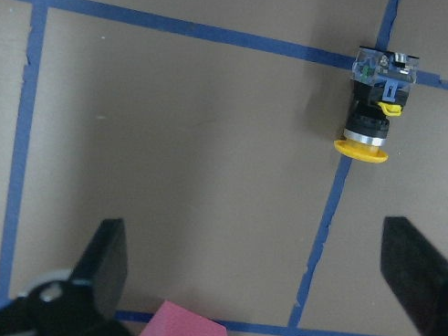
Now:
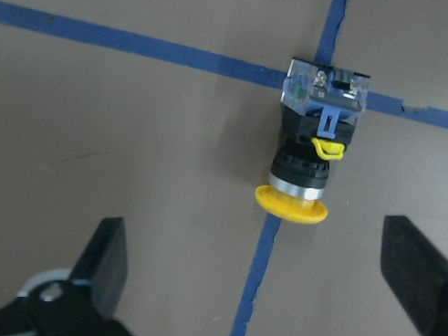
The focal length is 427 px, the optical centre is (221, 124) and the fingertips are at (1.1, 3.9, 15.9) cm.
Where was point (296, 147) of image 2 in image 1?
[367, 109]
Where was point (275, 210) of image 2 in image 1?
[351, 153]
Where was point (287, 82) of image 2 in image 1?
[356, 64]
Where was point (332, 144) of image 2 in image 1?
[393, 106]
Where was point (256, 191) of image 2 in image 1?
[335, 142]
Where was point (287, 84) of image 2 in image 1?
[356, 66]
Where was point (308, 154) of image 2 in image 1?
[376, 114]
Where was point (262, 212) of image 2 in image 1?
[337, 159]
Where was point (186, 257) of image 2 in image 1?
[281, 194]
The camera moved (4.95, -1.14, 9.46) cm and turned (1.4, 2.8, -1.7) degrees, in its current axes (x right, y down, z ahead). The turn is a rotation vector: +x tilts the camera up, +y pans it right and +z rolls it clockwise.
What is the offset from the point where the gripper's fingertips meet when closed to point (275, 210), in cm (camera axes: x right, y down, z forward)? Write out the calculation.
Match in image 1: (351, 153)
Lens distortion: small
With the camera's turn undone = (351, 153) rotated by (-1.4, -2.8, 1.7) degrees = (328, 167)
Disparity in x = 328 - 275 = 53 px
Pixels from centre = 328 - 221 = 107 px
Depth = (focal length * move right - pixels from centre * move ahead) / disparity = (427 * 4.95 - 107 * 9.46) / 53 = (2113.65 - 1012.22) / 53 = 1101.43 / 53 = 20.8 cm
Right of the camera = (x - centre x) * depth / focal length = (275 - 221) * 20.8 / 427 = 2.6 cm
Down from the camera = (y - centre y) * depth / focal length = (210 - 124) * 20.8 / 427 = 4.2 cm
From the fingertips = (right, down, depth) - fingertips = (2.6, 4.2, 20.8) - (1.1, 3.9, 15.9) = (1.5, 0.3, 4.9) cm
Between the fingers? no
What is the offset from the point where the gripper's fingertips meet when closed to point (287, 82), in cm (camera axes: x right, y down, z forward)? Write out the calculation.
Match in image 1: (356, 64)
Lens distortion: small
With the camera's turn undone = (356, 64) rotated by (-1.4, -2.8, 1.7) degrees = (335, 79)
Disparity in x = 335 - 287 = 48 px
Pixels from centre = 335 - 221 = 114 px
Depth = (focal length * move right - pixels from centre * move ahead) / disparity = (427 * 4.95 - 114 * 9.46) / 48 = (2113.65 - 1078.44) / 48 = 1035.21 / 48 = 21.6 cm
Right of the camera = (x - centre x) * depth / focal length = (287 - 221) * 21.6 / 427 = 3.3 cm
Down from the camera = (y - centre y) * depth / focal length = (82 - 124) * 21.6 / 427 = -2.1 cm
From the fingertips = (right, down, depth) - fingertips = (3.3, -2.1, 21.6) - (1.1, 3.9, 15.9) = (2.2, -6.0, 5.7) cm
Between the fingers? no
